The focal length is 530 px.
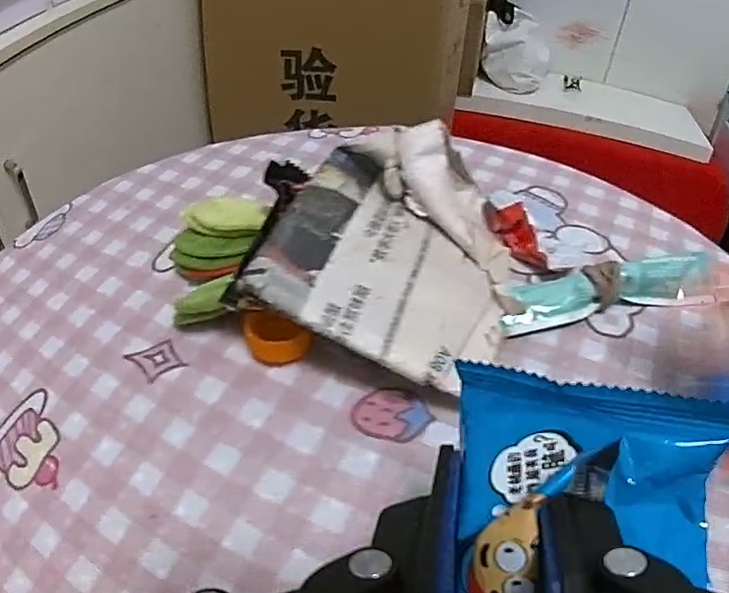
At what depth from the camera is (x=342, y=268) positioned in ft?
0.723

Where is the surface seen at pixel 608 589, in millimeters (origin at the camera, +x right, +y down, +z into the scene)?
(34, 43, 63)

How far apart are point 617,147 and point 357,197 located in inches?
44.78

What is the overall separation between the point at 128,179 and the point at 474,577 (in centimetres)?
35.3

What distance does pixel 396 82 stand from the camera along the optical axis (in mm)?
859

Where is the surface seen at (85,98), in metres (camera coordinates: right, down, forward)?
(-0.428, -0.287, 0.667)

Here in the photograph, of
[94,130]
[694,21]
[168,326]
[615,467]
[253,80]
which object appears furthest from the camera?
[694,21]

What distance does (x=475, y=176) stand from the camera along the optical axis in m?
0.343

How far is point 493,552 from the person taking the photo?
85mm

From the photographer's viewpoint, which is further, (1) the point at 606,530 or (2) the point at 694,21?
(2) the point at 694,21

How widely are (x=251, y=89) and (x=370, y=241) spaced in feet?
2.670

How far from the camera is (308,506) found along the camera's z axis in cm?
18.4

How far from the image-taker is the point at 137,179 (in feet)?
1.144

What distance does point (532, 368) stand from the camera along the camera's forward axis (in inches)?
8.92

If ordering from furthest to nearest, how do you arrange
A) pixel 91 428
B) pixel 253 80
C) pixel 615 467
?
pixel 253 80 > pixel 91 428 > pixel 615 467

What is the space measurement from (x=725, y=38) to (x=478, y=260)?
4.910ft

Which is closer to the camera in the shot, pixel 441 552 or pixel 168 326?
pixel 441 552

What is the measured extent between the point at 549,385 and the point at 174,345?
0.604 ft

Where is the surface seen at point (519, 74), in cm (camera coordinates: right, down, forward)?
(36.9, -57.3, 122.7)

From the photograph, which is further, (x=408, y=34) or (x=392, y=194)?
(x=408, y=34)

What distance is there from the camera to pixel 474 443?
4.40 inches

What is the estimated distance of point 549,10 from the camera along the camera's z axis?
1286mm

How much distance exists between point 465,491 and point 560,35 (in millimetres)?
1552
